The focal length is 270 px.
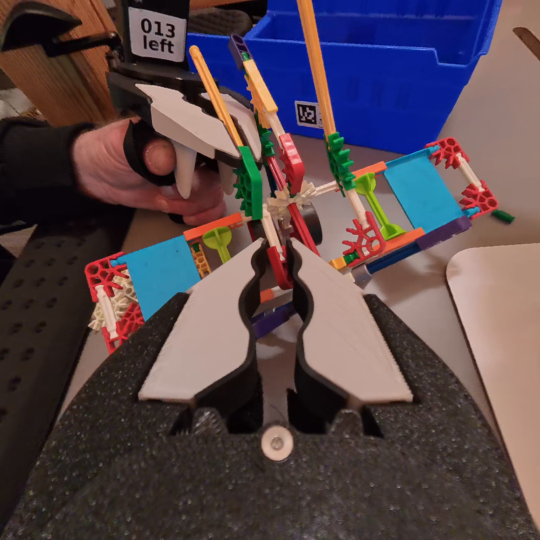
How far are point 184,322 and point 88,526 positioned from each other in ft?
0.155

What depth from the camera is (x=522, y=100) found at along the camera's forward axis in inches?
12.03

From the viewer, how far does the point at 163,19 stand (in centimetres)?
20.1

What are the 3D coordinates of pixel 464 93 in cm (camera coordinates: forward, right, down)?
(32.8, 24.3, -22.0)

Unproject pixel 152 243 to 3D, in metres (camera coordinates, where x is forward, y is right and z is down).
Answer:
(0.289, -0.122, -0.028)

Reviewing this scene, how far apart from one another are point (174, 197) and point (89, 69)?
0.511 meters

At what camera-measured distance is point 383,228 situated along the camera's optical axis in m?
0.165

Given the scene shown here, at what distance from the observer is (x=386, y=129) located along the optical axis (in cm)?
27.7

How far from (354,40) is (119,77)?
1.174 feet

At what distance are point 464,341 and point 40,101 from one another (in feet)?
2.727

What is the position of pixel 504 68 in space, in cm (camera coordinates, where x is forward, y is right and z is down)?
(34.0, 30.6, -26.2)

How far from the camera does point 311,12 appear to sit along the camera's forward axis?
12.1cm

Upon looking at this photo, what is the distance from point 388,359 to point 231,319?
0.046 meters

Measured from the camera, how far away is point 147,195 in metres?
0.251

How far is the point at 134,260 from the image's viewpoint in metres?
0.152

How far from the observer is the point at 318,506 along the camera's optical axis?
4.3cm

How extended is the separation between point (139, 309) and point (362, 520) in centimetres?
14.6

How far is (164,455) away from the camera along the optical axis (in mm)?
50
